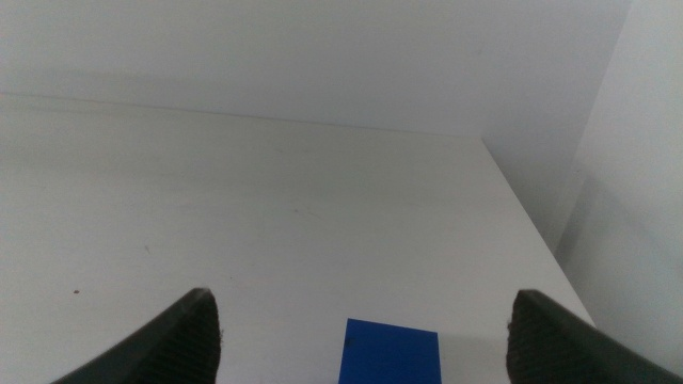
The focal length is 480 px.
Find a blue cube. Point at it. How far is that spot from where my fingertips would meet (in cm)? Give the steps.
Where the fingertips would meet: at (368, 319), depth: about 11.9 cm
Blue cube: at (392, 350), depth: about 25.2 cm
Forward = object depth - fingertip depth = 25.2 - 11.9 = 13.3 cm
Right of the fingertips: about 2.0 cm
Down from the fingertips: about 5.1 cm
Total distance = sqrt(forward^2 + right^2 + down^2) = sqrt(13.3^2 + 2.0^2 + 5.1^2) = 14.4 cm
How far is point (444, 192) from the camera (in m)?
0.515
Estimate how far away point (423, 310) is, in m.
0.351
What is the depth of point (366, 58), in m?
0.609
